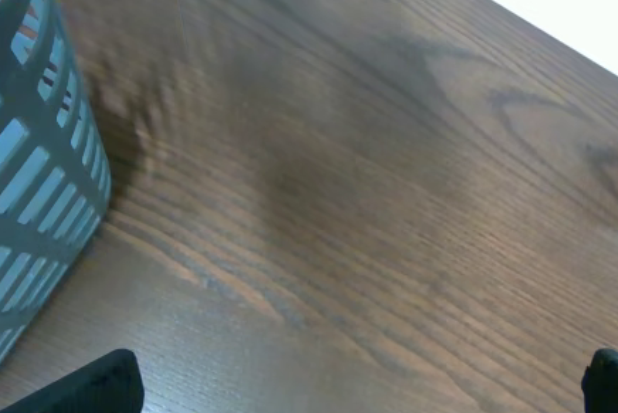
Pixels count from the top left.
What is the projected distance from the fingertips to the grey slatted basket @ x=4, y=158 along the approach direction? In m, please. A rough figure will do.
About 0.11 metres

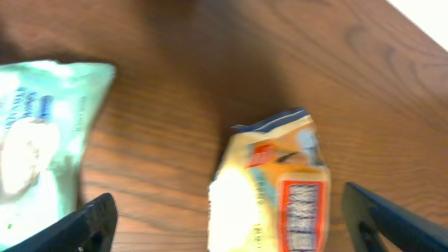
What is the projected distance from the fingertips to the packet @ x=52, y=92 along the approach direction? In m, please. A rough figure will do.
About 0.05 metres

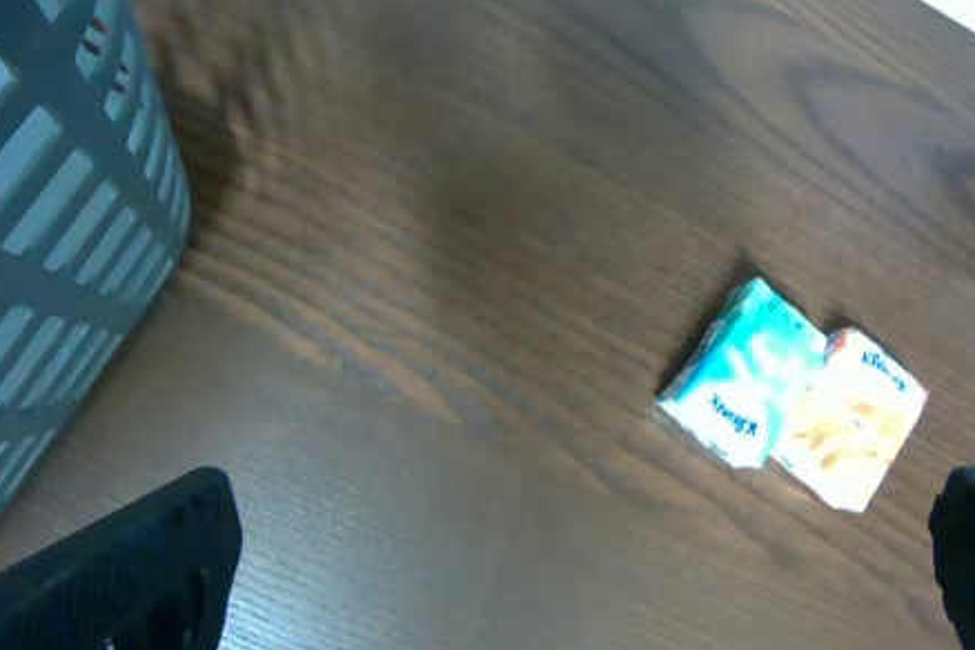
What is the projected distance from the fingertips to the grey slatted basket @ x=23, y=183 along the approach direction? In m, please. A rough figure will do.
About 0.10 metres

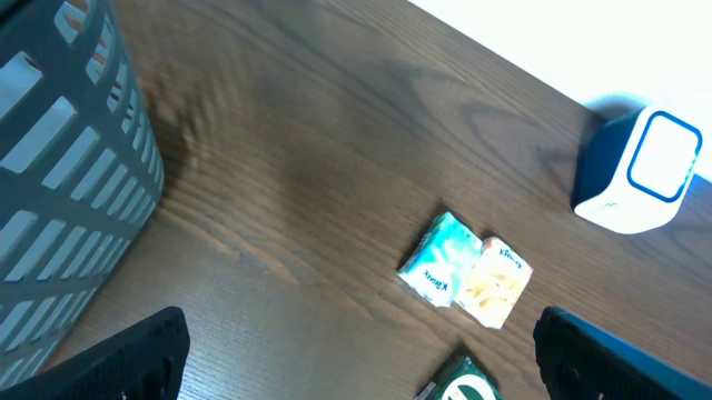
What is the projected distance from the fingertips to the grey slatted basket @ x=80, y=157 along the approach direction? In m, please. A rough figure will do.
About 0.10 metres

